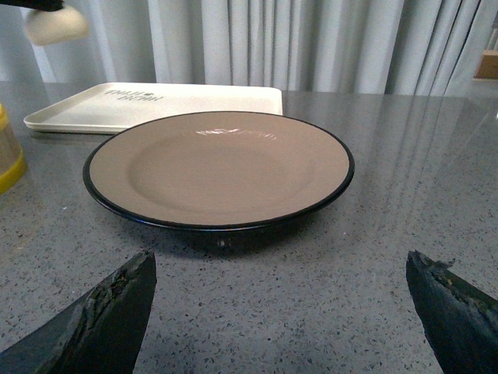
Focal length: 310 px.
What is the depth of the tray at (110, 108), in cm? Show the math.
True span ≈ 38.7 cm
Edge pixels: (45, 108), (282, 108)
Apparent span = 282 − 45 = 237 px
Depth = focal length × true span ÷ apparent span = 310 × 38.7 ÷ 237 = 50.6 cm
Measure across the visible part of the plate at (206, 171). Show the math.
True span ≈ 20.8 cm
Edge pixels: (83, 171), (353, 171)
Apparent span = 353 − 83 = 270 px
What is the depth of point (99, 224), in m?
0.258
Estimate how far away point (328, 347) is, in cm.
16.8
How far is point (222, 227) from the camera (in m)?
0.183
